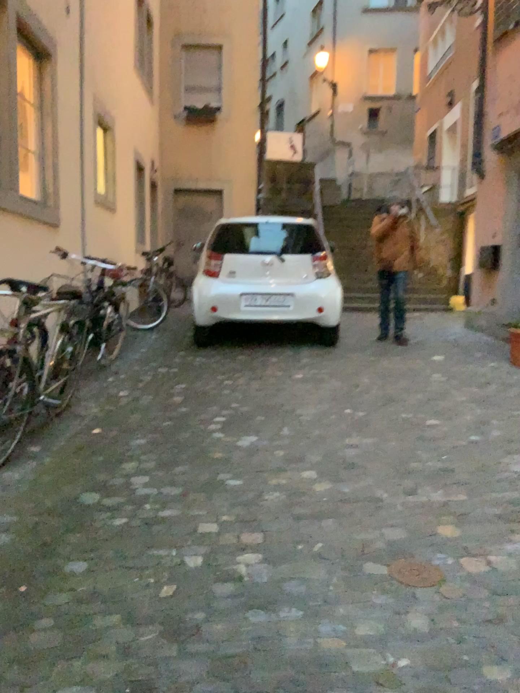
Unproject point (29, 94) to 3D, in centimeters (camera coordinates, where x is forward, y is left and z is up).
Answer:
(410, 163, 174)

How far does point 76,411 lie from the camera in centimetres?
405

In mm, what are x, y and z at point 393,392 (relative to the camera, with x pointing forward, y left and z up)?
(4551, -1058, -424)

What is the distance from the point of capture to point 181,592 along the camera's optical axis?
2025mm

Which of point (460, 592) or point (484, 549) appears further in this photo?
point (484, 549)

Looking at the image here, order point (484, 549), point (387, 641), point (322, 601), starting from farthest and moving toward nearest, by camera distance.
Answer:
point (484, 549), point (322, 601), point (387, 641)

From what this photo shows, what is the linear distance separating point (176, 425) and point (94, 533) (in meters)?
1.42

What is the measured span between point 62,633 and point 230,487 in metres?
1.18

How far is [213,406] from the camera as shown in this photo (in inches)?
167

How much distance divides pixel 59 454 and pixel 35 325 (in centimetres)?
84

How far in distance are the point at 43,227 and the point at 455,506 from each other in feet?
11.7

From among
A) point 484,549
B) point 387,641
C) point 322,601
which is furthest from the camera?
point 484,549

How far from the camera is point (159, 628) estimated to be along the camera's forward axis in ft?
6.04

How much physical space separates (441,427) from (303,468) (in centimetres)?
114

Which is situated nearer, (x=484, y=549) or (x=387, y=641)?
(x=387, y=641)

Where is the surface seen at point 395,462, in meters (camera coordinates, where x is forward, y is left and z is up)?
(3.16, -0.75, -0.68)

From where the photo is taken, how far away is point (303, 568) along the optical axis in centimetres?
217

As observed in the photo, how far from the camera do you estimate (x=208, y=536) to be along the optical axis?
2.42m

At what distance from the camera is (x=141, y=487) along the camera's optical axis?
289 cm

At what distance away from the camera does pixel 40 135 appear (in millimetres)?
4320

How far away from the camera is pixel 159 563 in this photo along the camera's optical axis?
2.21 meters

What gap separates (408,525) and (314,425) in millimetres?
1378

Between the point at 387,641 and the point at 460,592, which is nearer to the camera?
the point at 387,641
